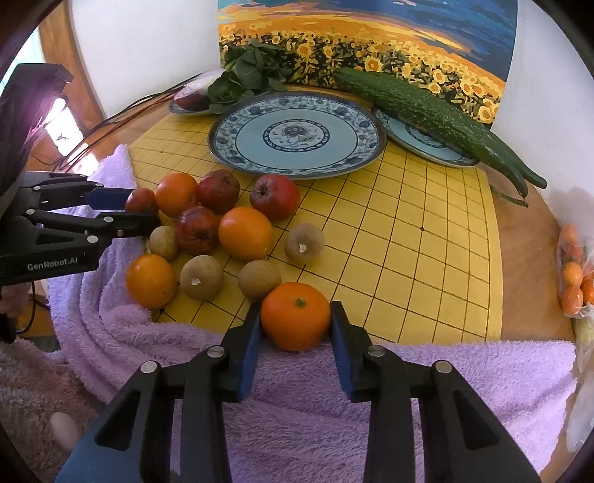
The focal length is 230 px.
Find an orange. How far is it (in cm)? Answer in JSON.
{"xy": [296, 315], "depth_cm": 9.8}
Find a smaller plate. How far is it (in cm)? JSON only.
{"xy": [405, 135], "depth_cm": 21.9}
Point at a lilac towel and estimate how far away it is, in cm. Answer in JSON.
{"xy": [297, 428], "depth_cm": 7.7}
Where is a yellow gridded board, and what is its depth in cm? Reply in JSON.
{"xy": [411, 257], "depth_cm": 14.6}
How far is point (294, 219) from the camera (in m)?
0.163
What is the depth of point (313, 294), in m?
0.107
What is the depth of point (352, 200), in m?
0.172
